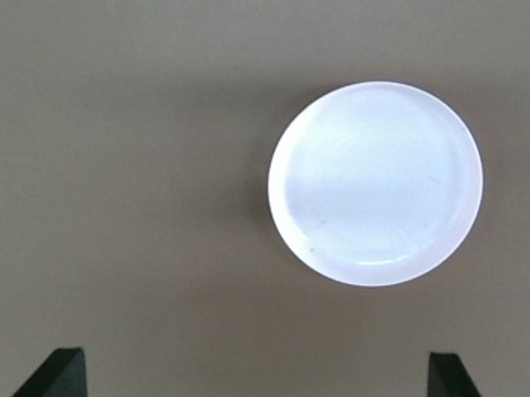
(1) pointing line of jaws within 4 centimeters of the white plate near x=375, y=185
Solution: No
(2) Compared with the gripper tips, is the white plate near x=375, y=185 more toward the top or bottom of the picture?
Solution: Top
